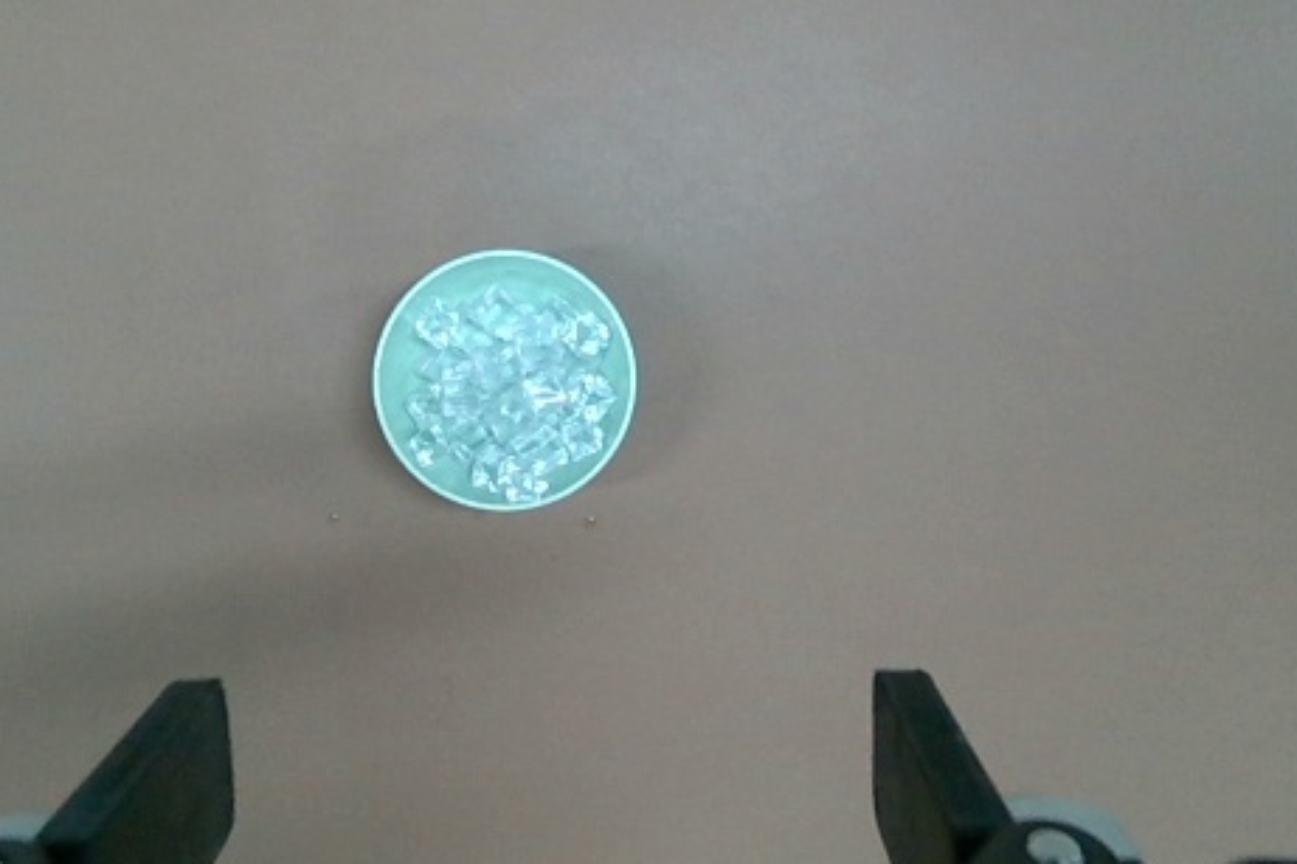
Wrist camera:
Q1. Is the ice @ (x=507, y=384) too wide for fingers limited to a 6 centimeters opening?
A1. yes

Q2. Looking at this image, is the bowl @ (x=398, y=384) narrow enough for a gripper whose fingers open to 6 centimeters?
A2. no

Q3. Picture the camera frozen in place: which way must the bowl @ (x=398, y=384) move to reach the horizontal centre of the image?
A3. right

